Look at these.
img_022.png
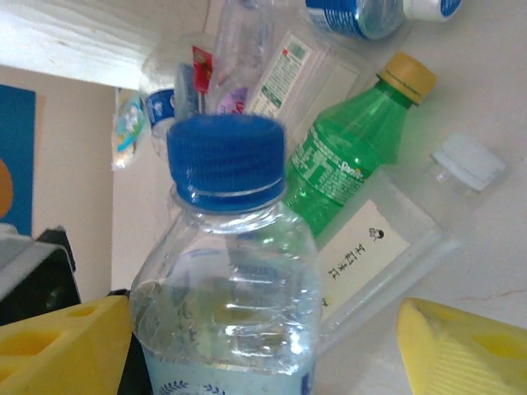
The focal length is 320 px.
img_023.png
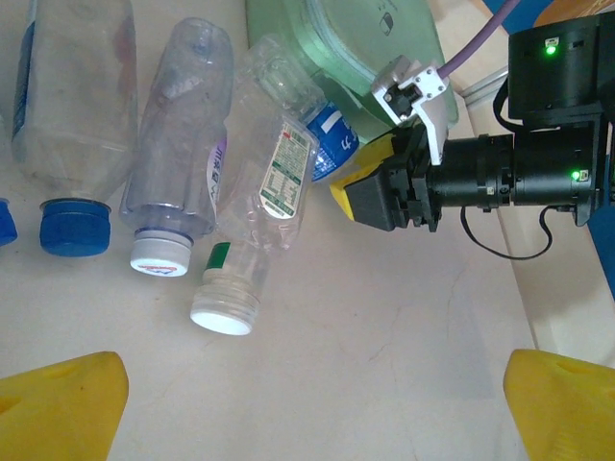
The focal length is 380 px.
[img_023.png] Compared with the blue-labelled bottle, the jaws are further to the right in the image.
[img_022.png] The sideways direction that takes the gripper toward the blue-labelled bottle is right.
